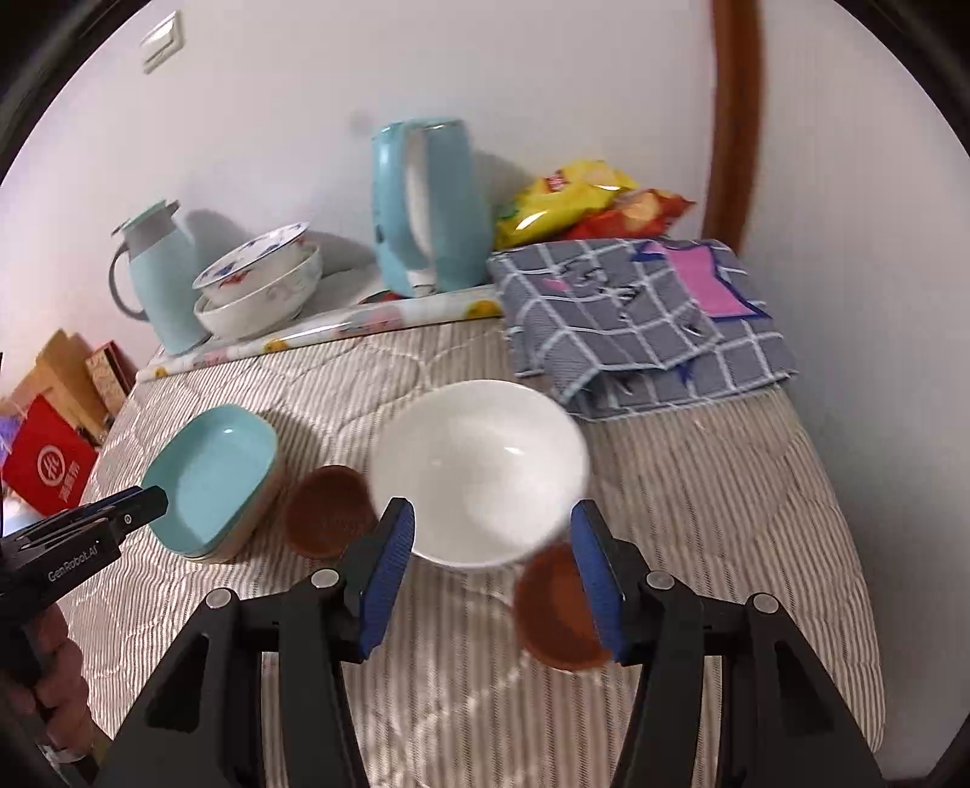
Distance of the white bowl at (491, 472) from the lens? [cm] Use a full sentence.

In this image, the depth of the white bowl at (491, 472) is roughly 24.1 centimetres.

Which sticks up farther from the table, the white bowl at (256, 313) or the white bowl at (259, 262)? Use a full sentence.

Of the white bowl at (256, 313) and the white bowl at (259, 262), the white bowl at (259, 262) is taller.

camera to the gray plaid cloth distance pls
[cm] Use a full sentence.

The range from the camera to the gray plaid cloth is 29.2 centimetres.

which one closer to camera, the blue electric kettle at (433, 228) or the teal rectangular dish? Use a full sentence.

Looking at the blue electric kettle at (433, 228) and the teal rectangular dish, what sits nearer the lens is the teal rectangular dish.

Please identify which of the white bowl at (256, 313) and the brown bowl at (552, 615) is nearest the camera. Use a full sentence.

Checking the white bowl at (256, 313) against the brown bowl at (552, 615), the one with less depth is the brown bowl.

